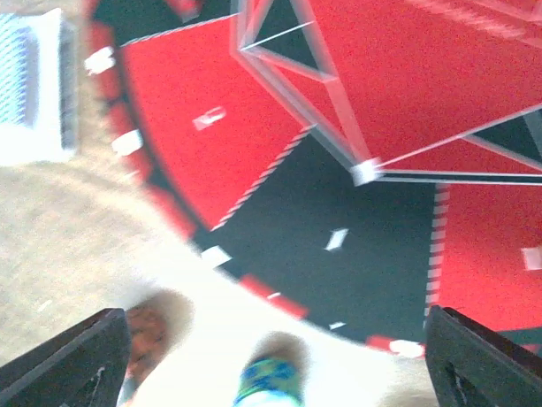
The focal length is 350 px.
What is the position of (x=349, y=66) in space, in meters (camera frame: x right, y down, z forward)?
(0.049, -0.085, 0.213)

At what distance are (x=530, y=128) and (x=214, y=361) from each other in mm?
239

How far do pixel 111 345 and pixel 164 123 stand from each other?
16.7cm

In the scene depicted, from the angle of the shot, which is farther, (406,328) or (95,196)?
(95,196)

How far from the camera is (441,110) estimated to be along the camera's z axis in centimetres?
20.7

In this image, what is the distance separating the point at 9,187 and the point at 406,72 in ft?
0.90

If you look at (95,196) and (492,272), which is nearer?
(492,272)

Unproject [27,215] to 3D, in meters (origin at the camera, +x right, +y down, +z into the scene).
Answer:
(-0.167, 0.008, 0.234)

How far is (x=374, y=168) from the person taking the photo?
210 millimetres

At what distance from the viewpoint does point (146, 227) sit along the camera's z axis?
0.23 m

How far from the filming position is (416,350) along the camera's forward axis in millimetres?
204

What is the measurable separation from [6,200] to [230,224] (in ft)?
0.52

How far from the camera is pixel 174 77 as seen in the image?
0.23 m

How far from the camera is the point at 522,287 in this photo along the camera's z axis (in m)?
0.20

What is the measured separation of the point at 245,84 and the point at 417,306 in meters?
0.17

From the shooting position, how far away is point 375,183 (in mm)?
209

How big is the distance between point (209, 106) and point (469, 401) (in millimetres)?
198

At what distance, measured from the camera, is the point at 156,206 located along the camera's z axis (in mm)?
225

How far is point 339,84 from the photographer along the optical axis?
0.701ft

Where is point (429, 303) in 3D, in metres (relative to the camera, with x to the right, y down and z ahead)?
(0.094, 0.059, 0.204)
